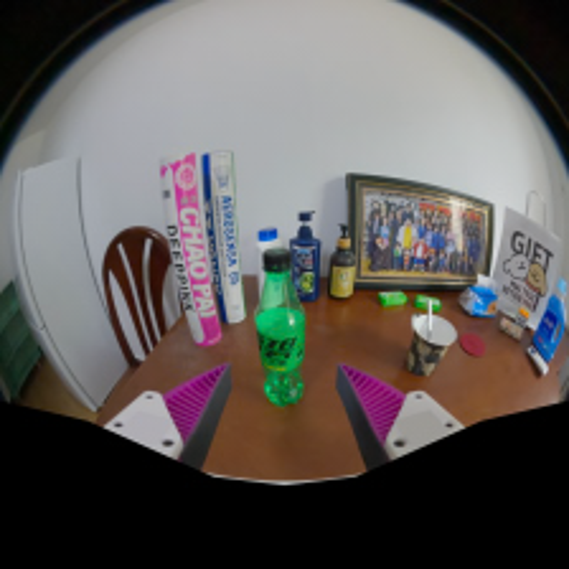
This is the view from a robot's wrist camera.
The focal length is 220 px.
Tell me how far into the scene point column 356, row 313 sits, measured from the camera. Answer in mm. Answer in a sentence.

In camera coordinates, point column 356, row 313 has a depth of 560 millimetres.

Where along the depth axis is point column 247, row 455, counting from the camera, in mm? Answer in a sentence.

Point column 247, row 455 has a depth from the camera of 239 millimetres.

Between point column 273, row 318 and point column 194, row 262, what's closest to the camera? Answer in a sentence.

Of point column 273, row 318 and point column 194, row 262, the one in front from the camera's view is point column 273, row 318.

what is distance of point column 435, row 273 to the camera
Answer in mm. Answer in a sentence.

In camera coordinates, point column 435, row 273 has a depth of 626 millimetres.

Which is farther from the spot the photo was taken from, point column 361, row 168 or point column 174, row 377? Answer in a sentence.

Checking point column 361, row 168 against point column 174, row 377, the farther from the camera turns out to be point column 361, row 168.

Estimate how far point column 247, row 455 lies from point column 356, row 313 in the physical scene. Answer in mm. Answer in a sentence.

The straight-line distance between point column 356, row 313 and point column 247, row 455 is 435 millimetres.

